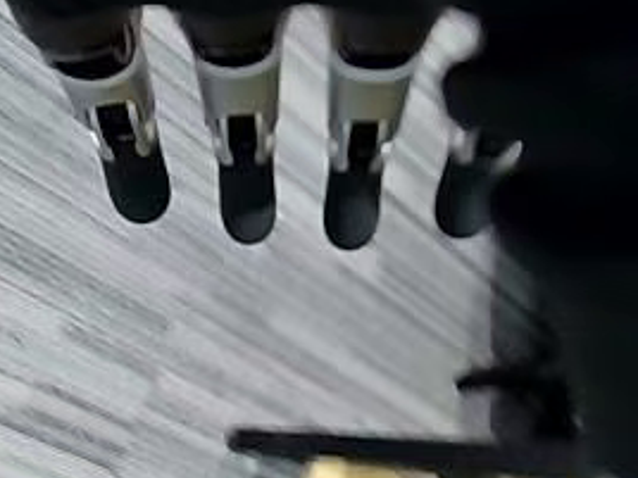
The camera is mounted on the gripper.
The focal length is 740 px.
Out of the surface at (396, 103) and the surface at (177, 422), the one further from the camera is the surface at (177, 422).
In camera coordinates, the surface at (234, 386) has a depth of 26.7 inches.
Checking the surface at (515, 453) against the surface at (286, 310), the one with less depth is the surface at (515, 453).
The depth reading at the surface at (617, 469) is 2.3 inches.
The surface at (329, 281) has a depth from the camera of 30.1 inches.
